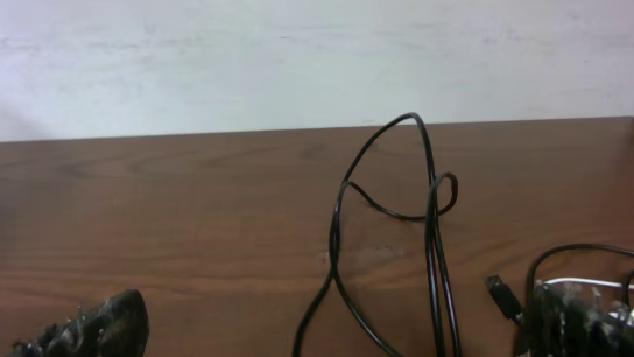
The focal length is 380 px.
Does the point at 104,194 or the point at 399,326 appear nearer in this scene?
the point at 399,326

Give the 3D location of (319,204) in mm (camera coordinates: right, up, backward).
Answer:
(4, -30, -431)

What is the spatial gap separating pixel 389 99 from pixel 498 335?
405 mm

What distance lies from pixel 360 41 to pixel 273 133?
19.3cm

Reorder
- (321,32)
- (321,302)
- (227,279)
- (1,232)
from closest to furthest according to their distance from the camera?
1. (321,302)
2. (227,279)
3. (1,232)
4. (321,32)

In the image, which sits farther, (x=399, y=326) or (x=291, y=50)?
(x=291, y=50)

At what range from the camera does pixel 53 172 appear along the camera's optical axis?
1.714 ft

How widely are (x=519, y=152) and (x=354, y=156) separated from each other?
0.23 m

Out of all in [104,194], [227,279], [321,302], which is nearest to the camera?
[321,302]

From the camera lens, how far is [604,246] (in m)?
0.35

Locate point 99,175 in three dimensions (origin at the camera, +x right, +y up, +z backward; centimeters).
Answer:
(-28.8, 0.4, -50.8)

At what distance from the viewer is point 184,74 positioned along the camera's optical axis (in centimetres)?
56.7

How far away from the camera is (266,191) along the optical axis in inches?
18.03

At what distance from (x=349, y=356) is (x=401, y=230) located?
0.509 feet

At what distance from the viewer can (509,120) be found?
621 mm

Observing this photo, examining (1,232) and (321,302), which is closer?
(321,302)

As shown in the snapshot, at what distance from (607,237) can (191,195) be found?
45.1 centimetres

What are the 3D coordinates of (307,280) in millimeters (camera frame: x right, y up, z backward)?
(-8, -89, -330)

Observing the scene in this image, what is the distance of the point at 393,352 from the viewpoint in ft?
0.86

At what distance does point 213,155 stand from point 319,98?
0.18m

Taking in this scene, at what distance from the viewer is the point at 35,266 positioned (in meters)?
0.36

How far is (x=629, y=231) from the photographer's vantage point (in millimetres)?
368

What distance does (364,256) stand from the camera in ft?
1.16
